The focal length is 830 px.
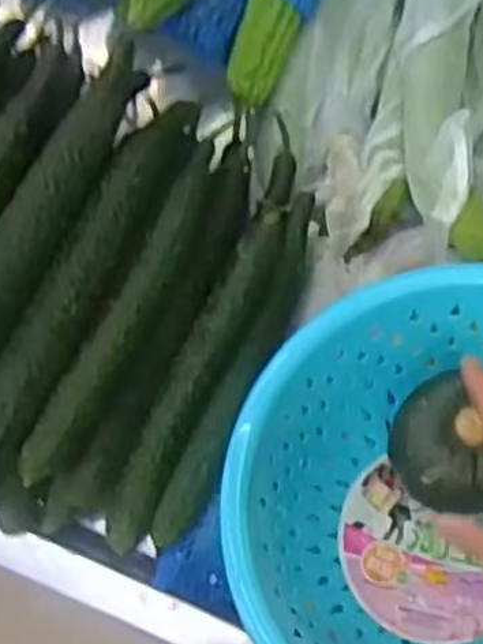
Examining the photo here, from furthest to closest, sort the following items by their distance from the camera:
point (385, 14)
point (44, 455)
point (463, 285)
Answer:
point (385, 14) → point (44, 455) → point (463, 285)

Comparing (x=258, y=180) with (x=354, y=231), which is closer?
(x=354, y=231)

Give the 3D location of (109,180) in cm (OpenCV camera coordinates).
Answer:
(-9.1, -9.9, 63.8)

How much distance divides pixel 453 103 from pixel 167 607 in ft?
1.503

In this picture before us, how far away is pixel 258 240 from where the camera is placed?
26.27 inches

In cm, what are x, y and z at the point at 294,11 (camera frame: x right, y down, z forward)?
(4.5, -23.8, 68.0)

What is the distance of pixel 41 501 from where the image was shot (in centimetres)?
67.4

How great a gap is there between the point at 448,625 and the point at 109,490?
0.276 meters

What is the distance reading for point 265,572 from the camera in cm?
50.6

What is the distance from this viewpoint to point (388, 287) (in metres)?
0.553

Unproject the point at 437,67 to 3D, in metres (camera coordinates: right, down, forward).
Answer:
(0.150, -0.191, 0.639)

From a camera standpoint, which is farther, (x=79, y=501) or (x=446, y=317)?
(x=79, y=501)

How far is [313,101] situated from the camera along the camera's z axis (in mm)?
710

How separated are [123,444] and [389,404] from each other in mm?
206

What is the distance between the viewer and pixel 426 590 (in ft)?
1.883

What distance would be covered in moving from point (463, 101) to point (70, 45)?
0.313 meters

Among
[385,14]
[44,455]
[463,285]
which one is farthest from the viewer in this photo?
[385,14]

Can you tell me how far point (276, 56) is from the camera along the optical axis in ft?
2.263

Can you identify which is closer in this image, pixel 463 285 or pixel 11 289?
pixel 463 285

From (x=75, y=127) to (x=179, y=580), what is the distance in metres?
0.349

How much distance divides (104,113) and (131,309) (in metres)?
0.140

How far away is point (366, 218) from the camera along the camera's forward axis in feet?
2.172

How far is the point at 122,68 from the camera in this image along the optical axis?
0.651 meters
